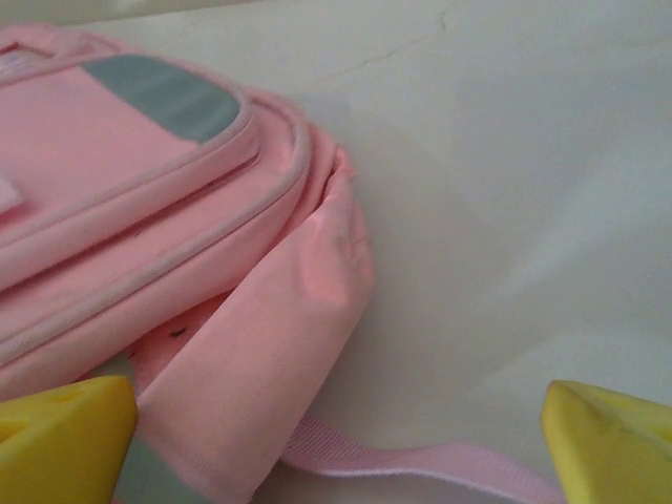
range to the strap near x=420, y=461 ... 127 mm
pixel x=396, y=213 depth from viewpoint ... 198 mm
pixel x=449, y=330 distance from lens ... 159 mm
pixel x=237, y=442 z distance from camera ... 96 mm
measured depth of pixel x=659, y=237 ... 169 mm
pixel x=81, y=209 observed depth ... 118 mm
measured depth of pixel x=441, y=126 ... 232 mm
